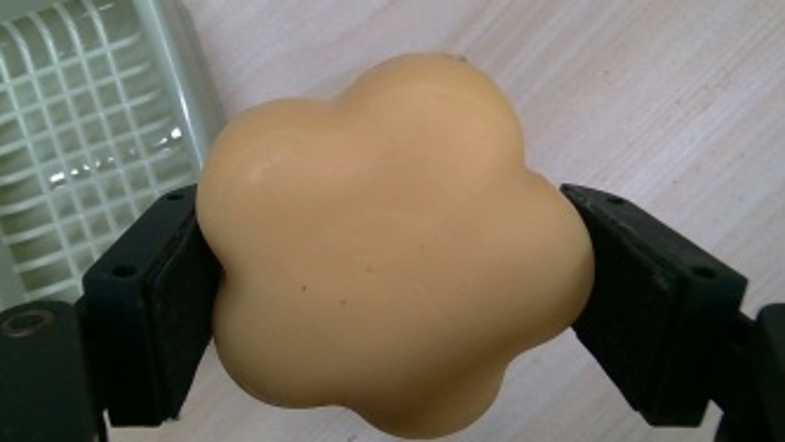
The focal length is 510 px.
### would the orange flower-shaped soap be more than 0.024 metres across
Yes or no?
Yes.

### What's the distance to the pale green slotted soap dish from the camera position? No need to be exact. Tell me briefly.
About 0.18 metres.

